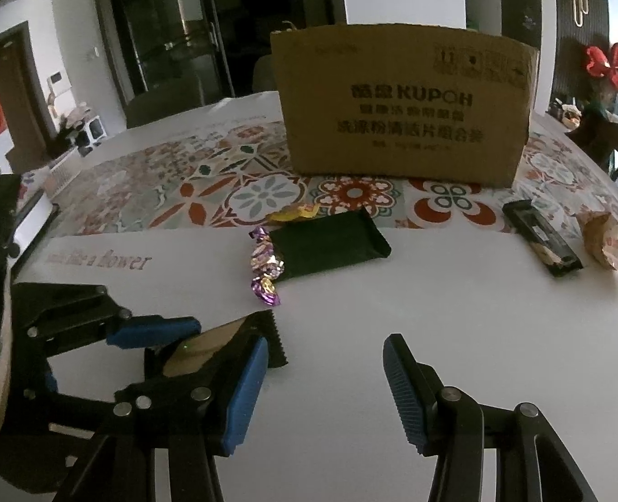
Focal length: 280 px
[request] Depth order question: does pixel <360, 487> come after pixel <453, 80> going away from the camera?
[reply] No
[request] Please determine how far apart pixel <210, 89> and pixel <360, 487> are. Tell me briefly.
[reply] Just about 75.8 in.
[request] What's the depth of pixel <353, 480> in this frame? Answer in a sentence.
[reply] Its depth is about 3.8 in.
